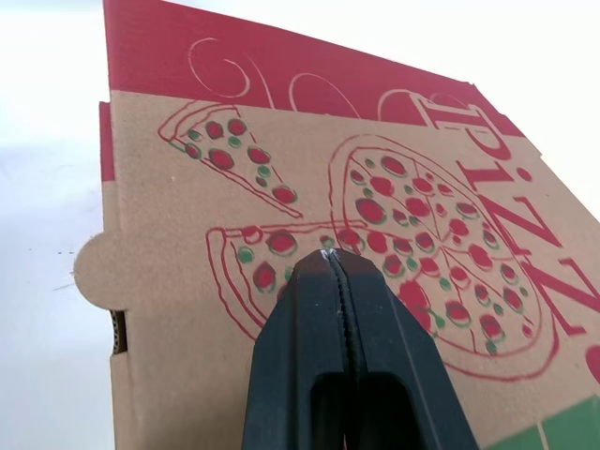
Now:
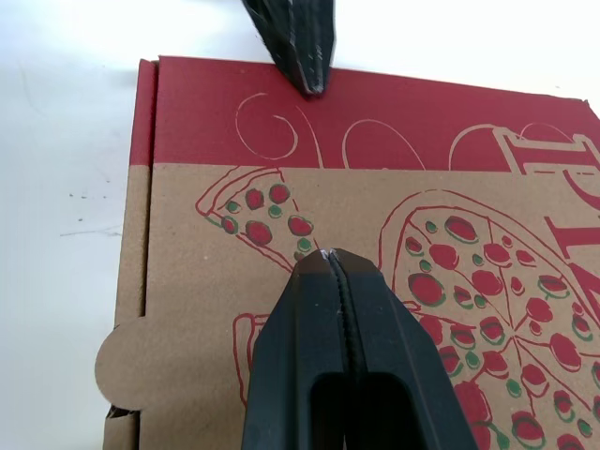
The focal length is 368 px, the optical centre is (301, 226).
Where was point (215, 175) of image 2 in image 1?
[174, 106]
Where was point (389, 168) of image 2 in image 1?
[330, 114]
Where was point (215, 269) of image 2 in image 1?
[183, 189]
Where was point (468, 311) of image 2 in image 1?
[405, 228]
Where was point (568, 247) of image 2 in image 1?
[475, 183]
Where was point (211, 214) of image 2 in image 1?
[174, 140]
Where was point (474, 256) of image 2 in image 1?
[406, 187]
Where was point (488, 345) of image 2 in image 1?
[423, 253]
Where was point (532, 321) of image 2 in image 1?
[454, 235]
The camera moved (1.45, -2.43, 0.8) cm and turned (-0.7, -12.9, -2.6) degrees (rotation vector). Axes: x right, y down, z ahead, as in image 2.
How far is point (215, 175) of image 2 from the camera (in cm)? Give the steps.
In image 1: (174, 106)
Lens distortion: small
With the camera's turn undone = (174, 106) rotated by (0.7, 12.9, 2.6) degrees = (266, 103)
Parallax in y = 103 − 175 = -72 px
Pixels from centre = 103 − 226 = -123 px
Depth = (focal length × move down − pixels from centre × move ahead) ÷ parallax = (368 × (-2.43) − (-123) × 0.8) ÷ (-72) = (-894.24 − (-98.4)) ÷ (-72) = -795.84 ÷ (-72) = 11.1 cm
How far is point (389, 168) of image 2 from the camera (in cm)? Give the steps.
In image 1: (330, 114)
Lens distortion: small
With the camera's turn undone = (330, 114) rotated by (0.7, 12.9, 2.6) degrees = (422, 107)
Parallax in y = 107 − 168 = -61 px
Pixels from centre = 107 − 226 = -119 px
Depth = (focal length × move down − pixels from centre × move ahead) ÷ parallax = (368 × (-2.43) − (-119) × 0.8) ÷ (-61) = (-894.24 − (-95.2)) ÷ (-61) = -799.04 ÷ (-61) = 13.1 cm
